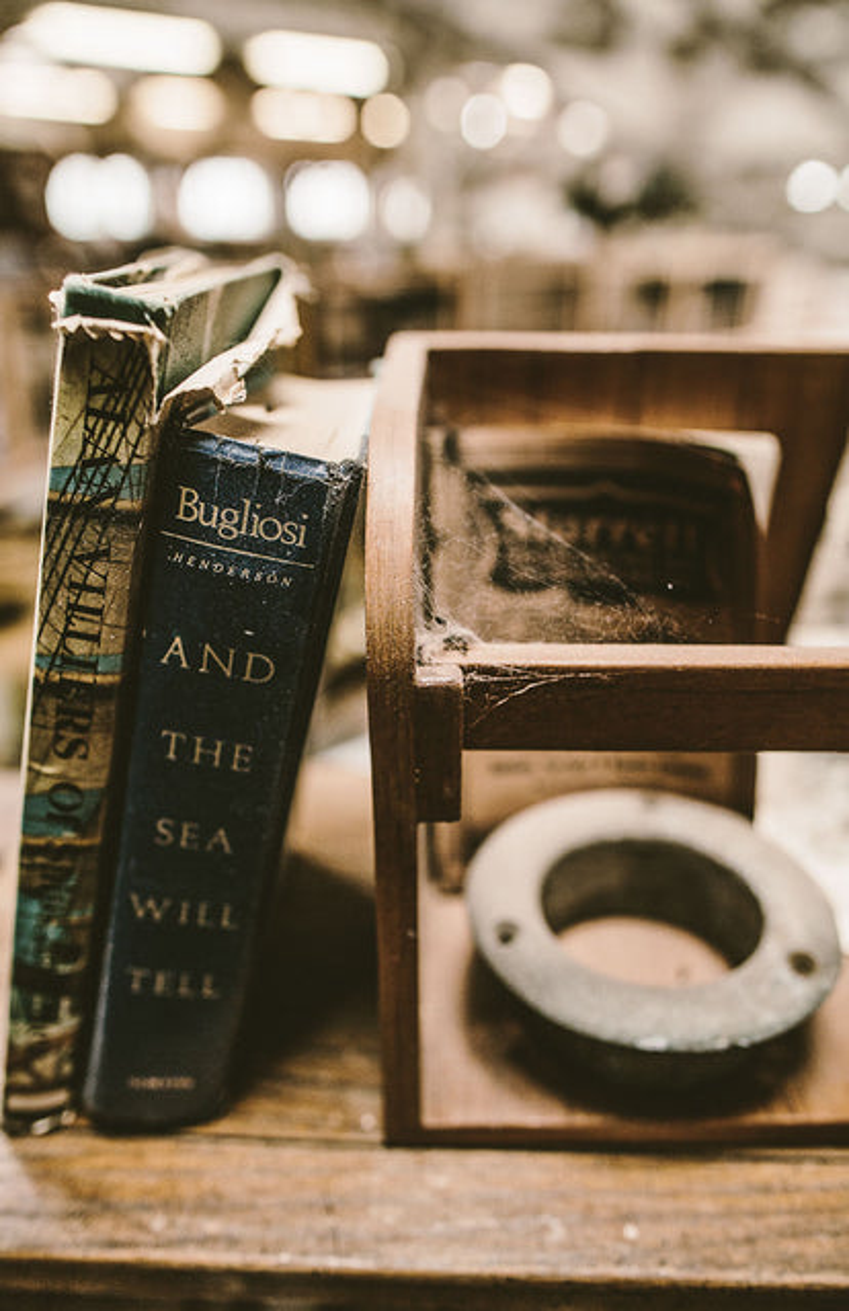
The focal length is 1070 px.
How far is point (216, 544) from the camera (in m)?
0.316
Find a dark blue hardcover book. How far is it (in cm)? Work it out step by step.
Position in the image: (218, 737)
Opposite edges: (144, 1125), (292, 380)
Span in pixels = sqrt((292 - 144)**2 + (1125 - 380)**2) = 760 px
True span ~ 23.7 cm
Distance from the camera = focal length * true span / span in pixels = 1070 * 23.7 / 760 = 33.4 cm
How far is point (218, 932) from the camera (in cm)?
35.7
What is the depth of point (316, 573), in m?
0.315
